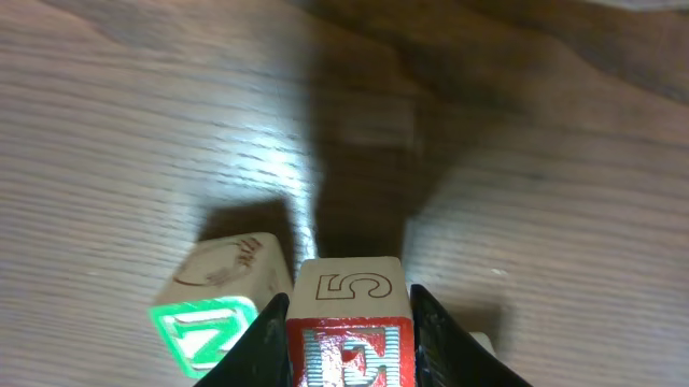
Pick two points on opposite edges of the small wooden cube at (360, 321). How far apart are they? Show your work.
Actual size ≈ 2.9 cm
Edges: (286, 321), (411, 321)
Size in pixels = 411 - 286 = 125 px
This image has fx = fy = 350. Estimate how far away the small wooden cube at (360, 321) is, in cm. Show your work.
Depth = focal length · actual size / size in pixels = 350 · 2.9 / 125 = 8.1 cm
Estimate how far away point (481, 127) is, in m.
0.097
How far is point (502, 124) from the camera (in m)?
0.097
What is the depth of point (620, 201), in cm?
10.5
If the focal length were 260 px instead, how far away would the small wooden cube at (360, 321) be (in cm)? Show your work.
Depth = focal length · actual size / size in pixels = 260 · 2.9 / 125 = 6.0 cm
